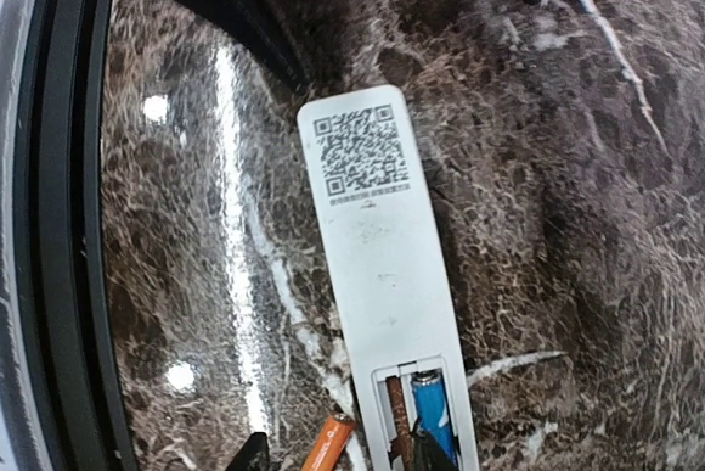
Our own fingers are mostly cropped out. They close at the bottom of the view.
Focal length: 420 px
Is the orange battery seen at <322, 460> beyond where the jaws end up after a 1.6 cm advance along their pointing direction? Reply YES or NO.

YES

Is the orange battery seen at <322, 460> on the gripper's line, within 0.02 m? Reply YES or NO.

NO

